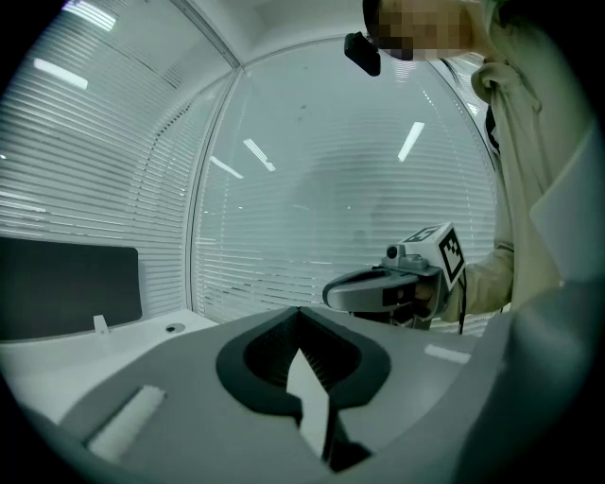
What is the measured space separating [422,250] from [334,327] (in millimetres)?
162

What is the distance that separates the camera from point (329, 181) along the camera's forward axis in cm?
37.4

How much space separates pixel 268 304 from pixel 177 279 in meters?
0.402

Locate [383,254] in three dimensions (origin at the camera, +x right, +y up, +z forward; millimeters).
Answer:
(198, -34, 322)

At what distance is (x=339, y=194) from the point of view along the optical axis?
14.35 inches

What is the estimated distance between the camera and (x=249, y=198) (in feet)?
1.502

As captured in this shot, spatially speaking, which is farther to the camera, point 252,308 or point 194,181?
point 194,181

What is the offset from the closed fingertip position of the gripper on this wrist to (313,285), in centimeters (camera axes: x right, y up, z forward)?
(2.1, -6.9, 26.5)

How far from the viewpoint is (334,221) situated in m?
0.366

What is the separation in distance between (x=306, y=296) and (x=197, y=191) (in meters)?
0.618

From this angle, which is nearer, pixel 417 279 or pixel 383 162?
pixel 417 279

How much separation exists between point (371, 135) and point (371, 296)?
445 millimetres

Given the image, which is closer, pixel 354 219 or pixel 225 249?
pixel 354 219

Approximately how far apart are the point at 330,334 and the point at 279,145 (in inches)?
21.10

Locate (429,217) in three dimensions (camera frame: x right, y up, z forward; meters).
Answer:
(0.320, 0.058, 0.288)

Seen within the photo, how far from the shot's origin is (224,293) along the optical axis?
18.60 inches

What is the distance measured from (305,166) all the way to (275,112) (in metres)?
0.319

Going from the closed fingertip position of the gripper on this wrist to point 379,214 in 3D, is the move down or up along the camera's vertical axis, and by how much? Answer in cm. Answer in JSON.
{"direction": "up", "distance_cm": 12.1}

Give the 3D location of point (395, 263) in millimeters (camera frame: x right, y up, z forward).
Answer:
(131, -32, 180)

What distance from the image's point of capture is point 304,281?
15.10 inches

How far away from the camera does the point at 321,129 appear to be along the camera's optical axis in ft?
1.275

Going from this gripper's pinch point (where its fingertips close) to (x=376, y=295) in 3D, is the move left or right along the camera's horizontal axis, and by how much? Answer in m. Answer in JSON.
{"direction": "right", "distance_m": 0.065}

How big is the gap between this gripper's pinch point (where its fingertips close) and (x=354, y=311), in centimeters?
5.3

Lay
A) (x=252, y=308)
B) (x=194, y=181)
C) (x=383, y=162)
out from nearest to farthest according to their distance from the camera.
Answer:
(x=383, y=162) < (x=252, y=308) < (x=194, y=181)

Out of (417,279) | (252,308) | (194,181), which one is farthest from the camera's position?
(194,181)

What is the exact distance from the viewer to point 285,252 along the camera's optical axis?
406mm

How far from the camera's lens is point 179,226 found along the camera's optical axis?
18.32 inches
